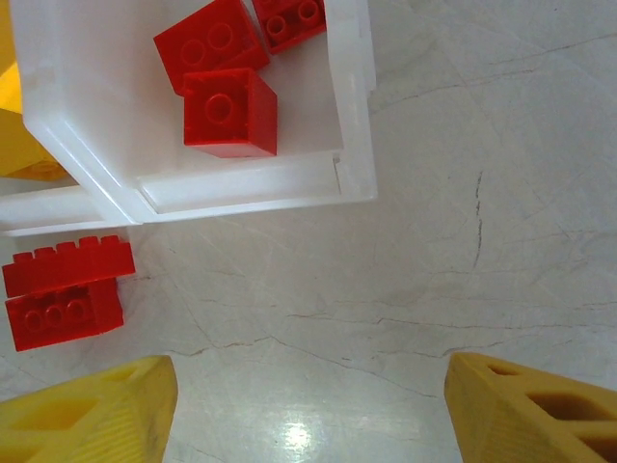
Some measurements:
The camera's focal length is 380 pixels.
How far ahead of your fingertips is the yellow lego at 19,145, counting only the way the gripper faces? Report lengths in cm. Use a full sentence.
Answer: The gripper's remaining advance to be level with the yellow lego at 19,145 is 13.4 centimetres.
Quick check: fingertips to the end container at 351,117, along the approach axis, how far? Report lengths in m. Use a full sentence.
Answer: Projected onto the approach axis, the distance from the fingertips to the end container at 351,117 comes to 0.068 metres.
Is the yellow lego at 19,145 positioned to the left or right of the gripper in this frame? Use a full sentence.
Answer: Relative to my fingers, the yellow lego at 19,145 is on my left.
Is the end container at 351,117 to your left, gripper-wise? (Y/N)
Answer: N.
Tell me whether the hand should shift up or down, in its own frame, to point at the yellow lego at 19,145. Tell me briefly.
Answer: It's up.
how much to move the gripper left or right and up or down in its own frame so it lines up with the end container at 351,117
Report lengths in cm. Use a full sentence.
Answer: Move the gripper 1.5 centimetres to the right and 5.0 centimetres up.
